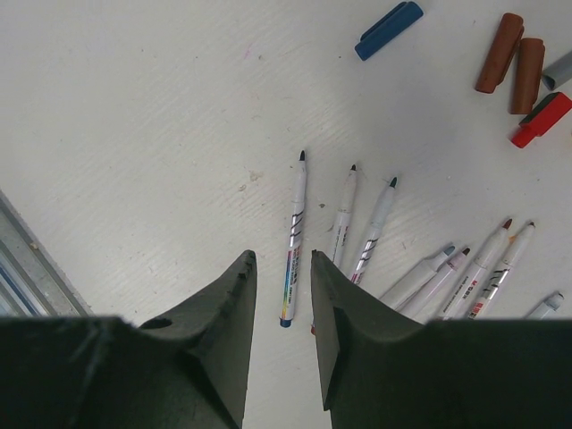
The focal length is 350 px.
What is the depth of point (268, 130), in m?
0.246
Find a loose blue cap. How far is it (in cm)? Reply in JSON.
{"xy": [389, 29], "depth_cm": 20.9}
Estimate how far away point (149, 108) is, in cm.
26.0
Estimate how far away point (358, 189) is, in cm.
24.4
